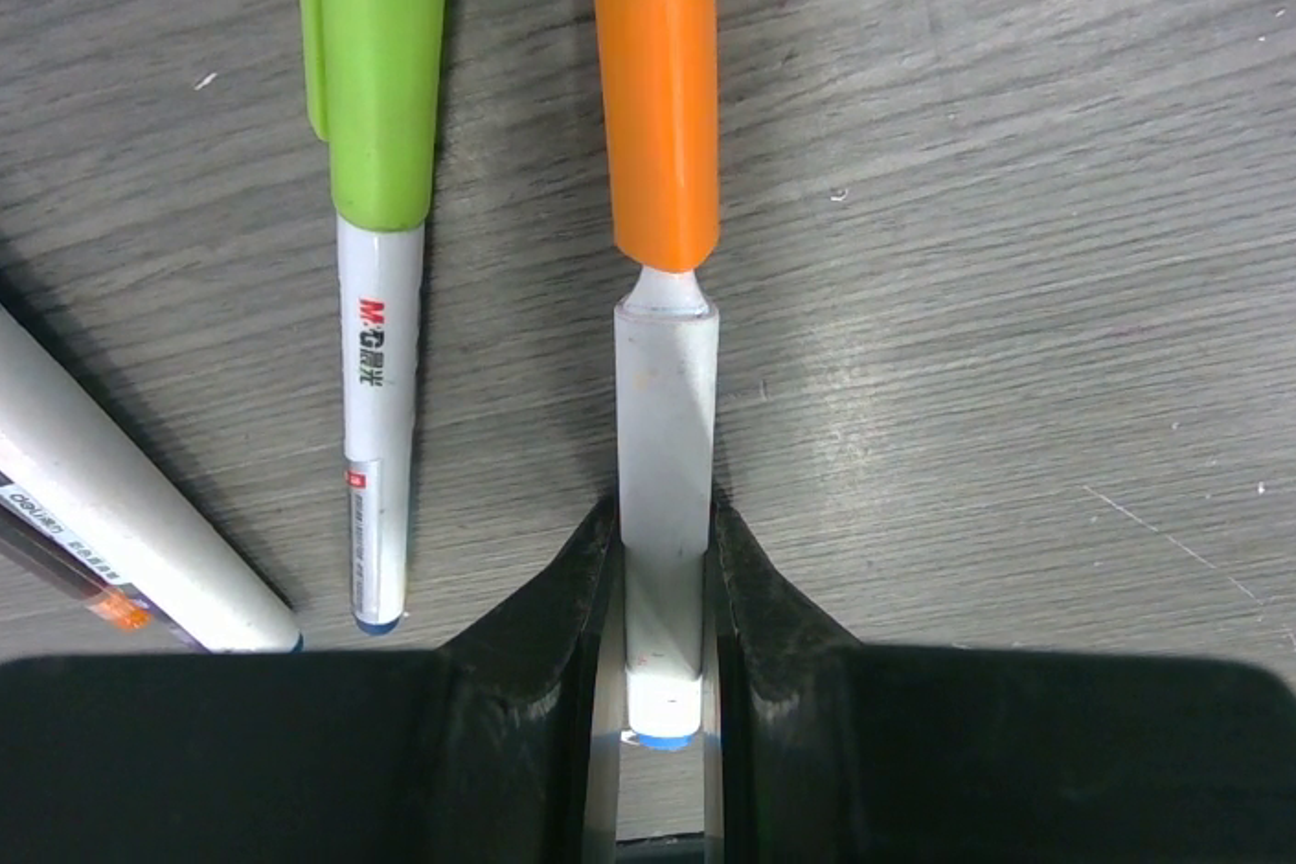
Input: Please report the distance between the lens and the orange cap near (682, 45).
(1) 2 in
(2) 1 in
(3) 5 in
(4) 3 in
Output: 4
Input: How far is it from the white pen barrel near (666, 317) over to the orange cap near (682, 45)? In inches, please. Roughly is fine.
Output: 1 in
